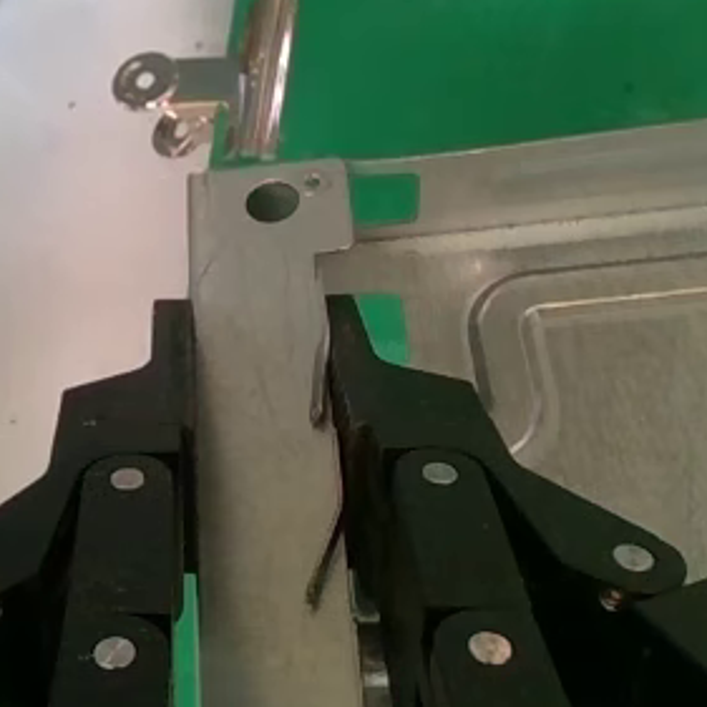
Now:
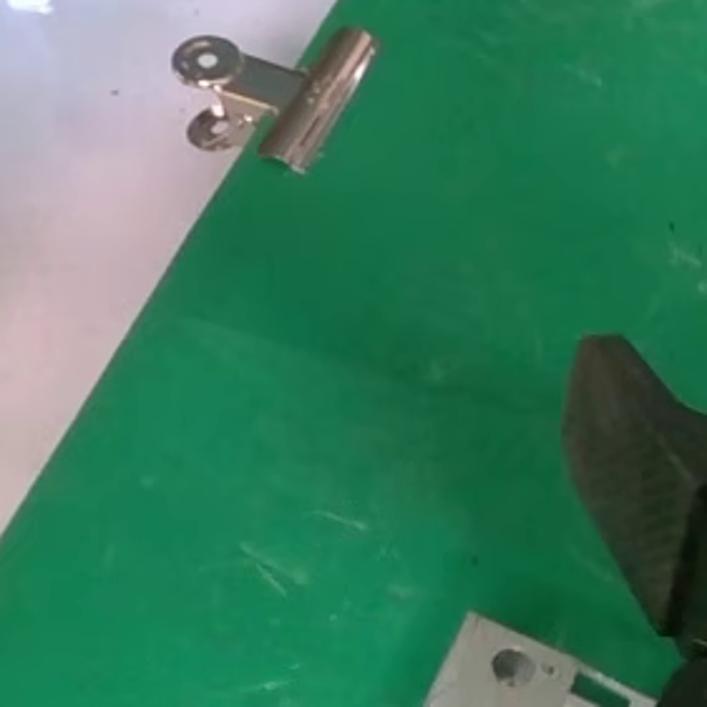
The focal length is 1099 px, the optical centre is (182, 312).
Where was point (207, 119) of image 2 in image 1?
[166, 124]
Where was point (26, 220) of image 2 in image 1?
[41, 262]
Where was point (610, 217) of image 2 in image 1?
[568, 98]
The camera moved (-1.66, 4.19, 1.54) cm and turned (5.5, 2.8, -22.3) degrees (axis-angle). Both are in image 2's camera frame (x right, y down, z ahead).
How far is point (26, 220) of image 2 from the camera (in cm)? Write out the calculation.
Match in image 1: (41, 262)
Lens distortion: small
Without the rotation = (41, 262) rotated by (-5.5, -2.8, 22.3) degrees = (-3, 305)
Shift in y = 305 - 220 = 85 px
Pixels from centre = 305 - 312 = -7 px
Depth = (focal length × move down - pixels from centre × move ahead) / shift = (1099 × 4.19 - (-7) × 1.54) / 85 = (4604.81 - (-10.78)) / 85 = 4615.59 / 85 = 54.3 cm
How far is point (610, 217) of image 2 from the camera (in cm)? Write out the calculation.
Match in image 1: (568, 98)
Lens distortion: small
Without the rotation = (568, 98) rotated by (-5.5, -2.8, 22.3) degrees = (538, 353)
Shift in y = 353 - 217 = 136 px
Pixels from centre = 353 - 312 = 41 px
Depth = (focal length × move down - pixels from centre × move ahead) / shift = (1099 × 4.19 - 41 × 1.54) / 136 = (4604.81 - 63.14) / 136 = 4541.67 / 136 = 33.4 cm
